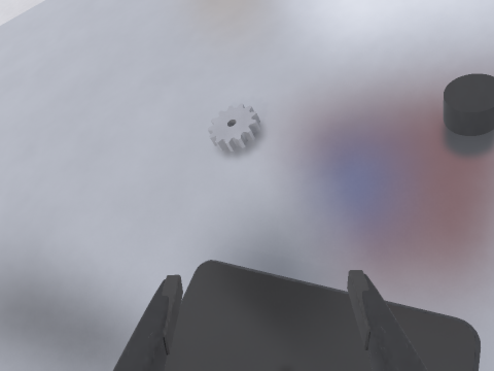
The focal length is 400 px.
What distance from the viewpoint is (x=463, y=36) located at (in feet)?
0.89

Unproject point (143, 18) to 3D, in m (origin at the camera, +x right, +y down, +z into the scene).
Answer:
(-0.121, -0.195, 0.474)

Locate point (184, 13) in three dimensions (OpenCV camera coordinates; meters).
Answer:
(-0.068, -0.188, 0.443)

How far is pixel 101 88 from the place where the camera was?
41.3 cm

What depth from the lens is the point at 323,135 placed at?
0.27m

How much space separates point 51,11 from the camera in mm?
602

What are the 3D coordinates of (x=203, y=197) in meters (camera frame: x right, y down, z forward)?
(-0.029, 0.008, 0.274)

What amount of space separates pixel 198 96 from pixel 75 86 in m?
0.17

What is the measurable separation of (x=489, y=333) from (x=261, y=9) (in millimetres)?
331

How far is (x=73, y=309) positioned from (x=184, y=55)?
0.25 meters

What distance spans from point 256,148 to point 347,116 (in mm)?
66

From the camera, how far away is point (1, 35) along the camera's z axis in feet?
2.04

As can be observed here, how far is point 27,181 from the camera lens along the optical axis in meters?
0.36

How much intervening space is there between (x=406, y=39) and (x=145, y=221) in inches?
8.93

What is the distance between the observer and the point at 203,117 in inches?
12.78

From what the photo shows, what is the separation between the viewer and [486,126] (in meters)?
0.22

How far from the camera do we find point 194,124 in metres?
0.32

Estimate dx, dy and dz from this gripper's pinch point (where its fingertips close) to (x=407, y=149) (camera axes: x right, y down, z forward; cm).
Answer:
(8.8, -5.6, 9.0)

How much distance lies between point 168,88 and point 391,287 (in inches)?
10.34
